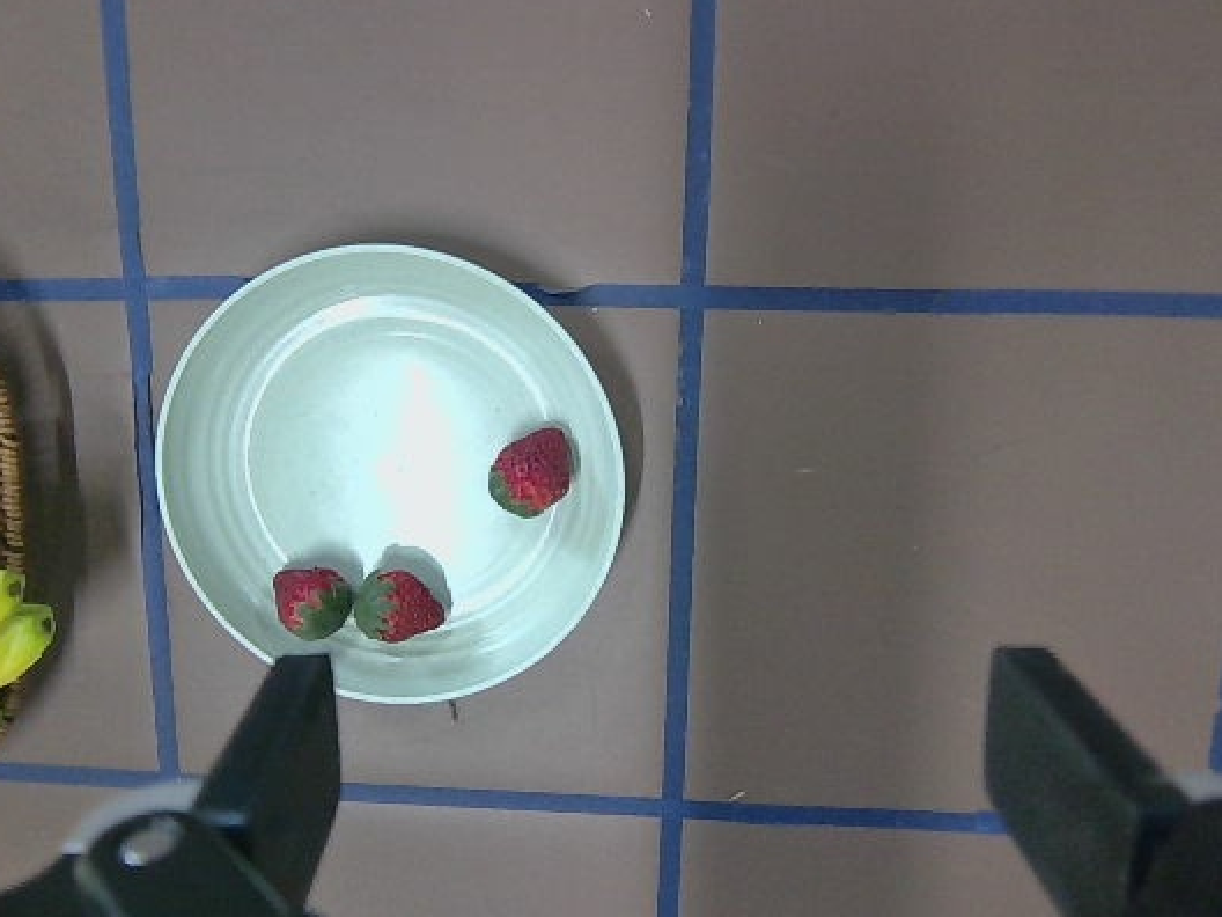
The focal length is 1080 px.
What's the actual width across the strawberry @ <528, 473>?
Looks like 3.5 cm.

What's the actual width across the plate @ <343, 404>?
Looks like 19.5 cm.

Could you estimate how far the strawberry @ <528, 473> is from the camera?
Roughly 43.3 cm from the viewpoint.

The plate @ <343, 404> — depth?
Depth: 46.2 cm.

